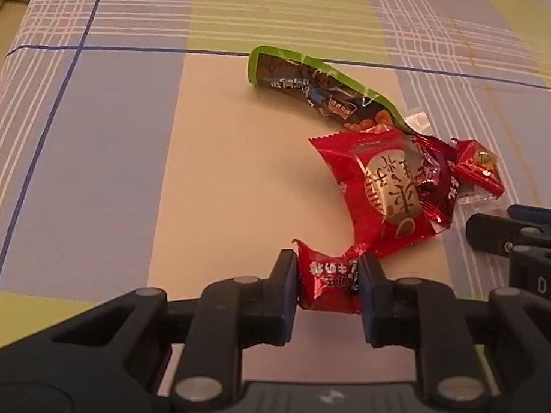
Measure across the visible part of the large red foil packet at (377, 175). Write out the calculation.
True span ≈ 6.1 cm
Edge pixels: (359, 133), (408, 245)
Span in the image = √((408 - 359)² + (245 - 133)²) = 122 px
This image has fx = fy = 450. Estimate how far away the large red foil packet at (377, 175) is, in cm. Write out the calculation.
Depth = focal length × true span / span in the image = 450 × 6.1 / 122 = 22.5 cm
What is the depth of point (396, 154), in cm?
21.9
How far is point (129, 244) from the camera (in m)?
0.19
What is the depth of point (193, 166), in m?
0.23
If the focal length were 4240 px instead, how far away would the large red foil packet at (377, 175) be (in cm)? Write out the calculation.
Depth = focal length × true span / span in the image = 4240 × 6.1 / 122 = 212.0 cm
